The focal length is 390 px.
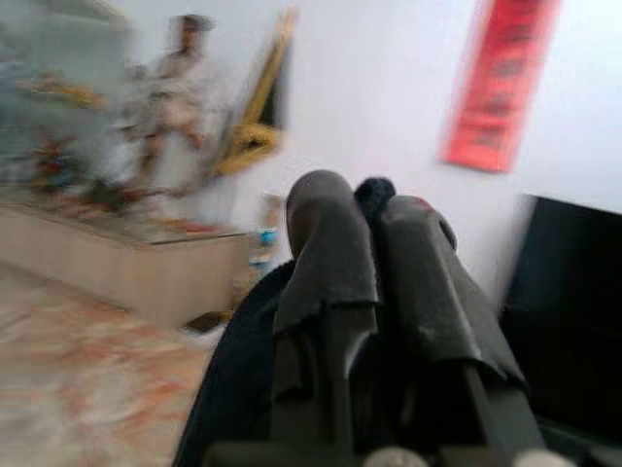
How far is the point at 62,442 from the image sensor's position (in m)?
0.45

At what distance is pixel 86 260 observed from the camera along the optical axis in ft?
2.82

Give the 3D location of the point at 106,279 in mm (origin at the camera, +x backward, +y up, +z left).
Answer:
(-850, -113, 451)

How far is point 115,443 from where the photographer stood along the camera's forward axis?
46.8 centimetres

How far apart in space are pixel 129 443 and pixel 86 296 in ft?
1.61

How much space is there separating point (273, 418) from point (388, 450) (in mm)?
20

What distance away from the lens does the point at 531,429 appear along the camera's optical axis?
0.221 ft

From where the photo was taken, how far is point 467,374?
2.84 inches

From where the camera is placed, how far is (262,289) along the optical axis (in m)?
0.10

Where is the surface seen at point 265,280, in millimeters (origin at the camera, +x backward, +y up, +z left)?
(-106, -14, 13)

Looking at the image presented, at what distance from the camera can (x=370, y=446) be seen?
0.07 m

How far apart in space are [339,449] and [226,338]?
2.03 inches

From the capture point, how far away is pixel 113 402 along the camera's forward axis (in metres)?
0.54

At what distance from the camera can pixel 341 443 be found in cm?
6.2

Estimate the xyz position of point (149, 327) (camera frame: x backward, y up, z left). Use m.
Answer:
(-0.825, -0.211, 0.347)
